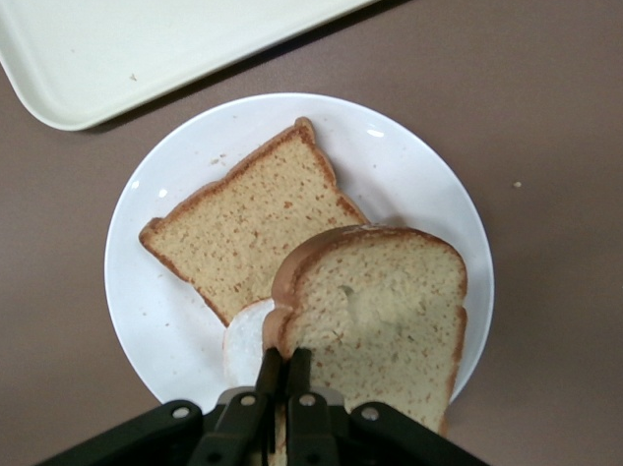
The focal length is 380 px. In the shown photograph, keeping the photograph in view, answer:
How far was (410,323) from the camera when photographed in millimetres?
163

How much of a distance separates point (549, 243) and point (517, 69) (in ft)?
0.338

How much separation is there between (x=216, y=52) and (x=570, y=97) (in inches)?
8.03

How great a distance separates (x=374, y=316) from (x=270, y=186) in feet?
0.290

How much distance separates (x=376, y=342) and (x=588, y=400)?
18.2 cm

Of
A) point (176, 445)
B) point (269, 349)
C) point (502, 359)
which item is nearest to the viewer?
point (176, 445)

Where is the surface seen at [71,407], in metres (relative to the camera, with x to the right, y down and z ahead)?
(-0.185, 0.135, 0.291)

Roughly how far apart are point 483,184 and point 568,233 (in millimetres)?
59

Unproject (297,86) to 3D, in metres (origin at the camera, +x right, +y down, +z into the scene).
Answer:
(-0.008, -0.087, 0.226)

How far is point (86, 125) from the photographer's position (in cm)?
23.5

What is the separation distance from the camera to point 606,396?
0.239 metres

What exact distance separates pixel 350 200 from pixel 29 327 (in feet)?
0.849

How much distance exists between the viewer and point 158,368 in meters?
0.246

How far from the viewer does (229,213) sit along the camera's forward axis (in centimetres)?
21.0

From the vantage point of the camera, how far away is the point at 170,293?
241 millimetres

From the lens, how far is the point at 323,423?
0.345 ft

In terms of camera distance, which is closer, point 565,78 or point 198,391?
point 565,78

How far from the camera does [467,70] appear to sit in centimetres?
21.3

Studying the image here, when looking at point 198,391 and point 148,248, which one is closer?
point 148,248

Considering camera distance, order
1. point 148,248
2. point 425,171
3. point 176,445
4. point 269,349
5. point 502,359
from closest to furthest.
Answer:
point 176,445
point 269,349
point 425,171
point 148,248
point 502,359

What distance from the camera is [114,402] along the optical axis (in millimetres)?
285

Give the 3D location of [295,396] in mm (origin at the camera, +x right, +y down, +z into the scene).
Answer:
(-5, 52, 119)

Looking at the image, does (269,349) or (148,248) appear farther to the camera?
(148,248)
